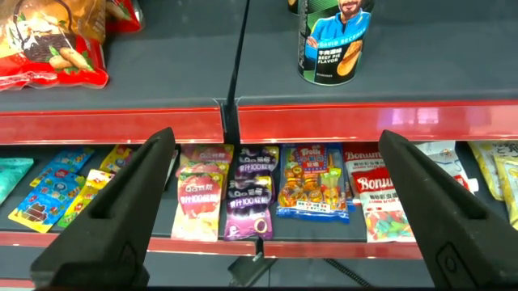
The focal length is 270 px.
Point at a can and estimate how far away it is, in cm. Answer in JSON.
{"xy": [335, 19], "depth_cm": 21.6}
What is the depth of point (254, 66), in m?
0.301
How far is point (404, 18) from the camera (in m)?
0.348
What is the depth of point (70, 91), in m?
0.316
